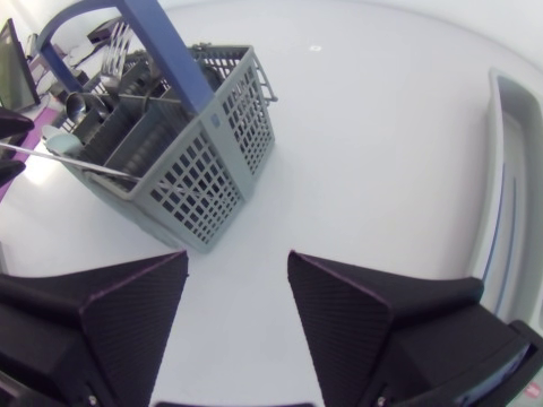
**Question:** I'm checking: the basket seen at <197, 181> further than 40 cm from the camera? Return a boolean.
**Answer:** False

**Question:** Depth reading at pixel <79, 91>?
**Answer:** 22.1 cm or so.

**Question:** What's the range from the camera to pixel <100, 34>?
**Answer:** Roughly 72.5 cm from the viewpoint.

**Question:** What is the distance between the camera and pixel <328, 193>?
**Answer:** 23.6 cm.

